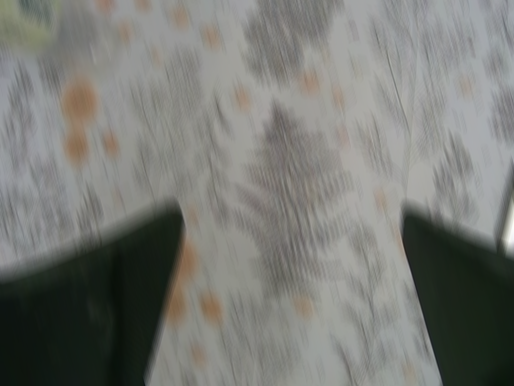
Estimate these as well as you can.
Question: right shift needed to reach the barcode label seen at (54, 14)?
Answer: No

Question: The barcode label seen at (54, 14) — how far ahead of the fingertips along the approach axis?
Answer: 16.2 cm

